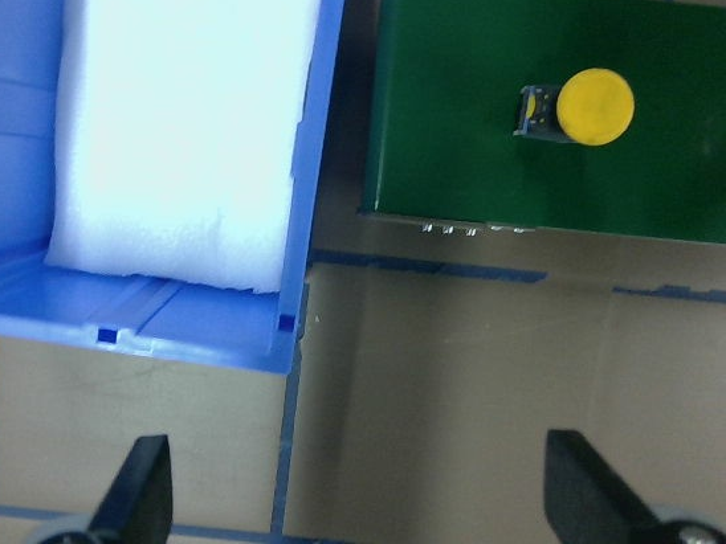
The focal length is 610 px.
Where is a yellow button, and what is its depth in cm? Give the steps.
Position in the image: (595, 107)
Edge pixels: (595, 69), (595, 144)
Size in the image = 144 - 69 = 75 px
True size ≈ 3.8 cm
Depth = focal length * true size / size in the image = 610 * 3.8 / 75 = 30.9 cm
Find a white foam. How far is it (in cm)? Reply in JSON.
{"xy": [191, 8], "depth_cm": 41.3}
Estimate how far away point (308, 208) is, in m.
0.327
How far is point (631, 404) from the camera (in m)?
0.479
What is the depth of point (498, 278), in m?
0.467
